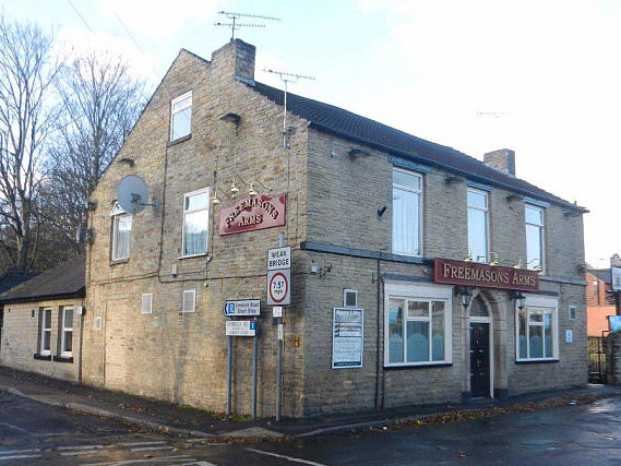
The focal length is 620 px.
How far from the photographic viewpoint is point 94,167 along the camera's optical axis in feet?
114

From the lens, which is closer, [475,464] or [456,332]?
[475,464]

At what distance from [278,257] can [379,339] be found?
3.31 m

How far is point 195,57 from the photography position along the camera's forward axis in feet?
57.7

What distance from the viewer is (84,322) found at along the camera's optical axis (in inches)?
807

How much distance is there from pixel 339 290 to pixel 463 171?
18.4ft

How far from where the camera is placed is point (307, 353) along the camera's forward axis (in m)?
12.8

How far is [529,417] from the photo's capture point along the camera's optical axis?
46.8 feet

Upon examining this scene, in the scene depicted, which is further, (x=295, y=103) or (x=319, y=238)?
(x=295, y=103)

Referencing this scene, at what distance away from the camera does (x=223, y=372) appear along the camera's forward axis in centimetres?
1461

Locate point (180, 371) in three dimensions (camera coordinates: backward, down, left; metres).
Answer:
(-15.94, 3.56, 3.34)

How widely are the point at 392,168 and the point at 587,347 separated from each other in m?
12.2

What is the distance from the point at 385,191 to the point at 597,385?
12.0 metres

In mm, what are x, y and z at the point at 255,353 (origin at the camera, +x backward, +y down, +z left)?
(-13527, 2614, 1188)

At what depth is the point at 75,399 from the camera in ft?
52.9

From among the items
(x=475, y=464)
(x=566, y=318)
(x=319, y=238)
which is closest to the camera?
(x=475, y=464)

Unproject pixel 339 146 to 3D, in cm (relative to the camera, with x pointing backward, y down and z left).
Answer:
(-1412, -196, -67)

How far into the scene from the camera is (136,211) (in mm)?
17979

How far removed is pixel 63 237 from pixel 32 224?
73.0 inches

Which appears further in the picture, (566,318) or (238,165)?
(566,318)

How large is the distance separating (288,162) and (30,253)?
27.2 meters

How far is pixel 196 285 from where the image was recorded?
52.3 ft

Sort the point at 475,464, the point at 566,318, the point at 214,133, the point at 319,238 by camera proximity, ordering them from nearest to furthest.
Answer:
the point at 475,464
the point at 319,238
the point at 214,133
the point at 566,318
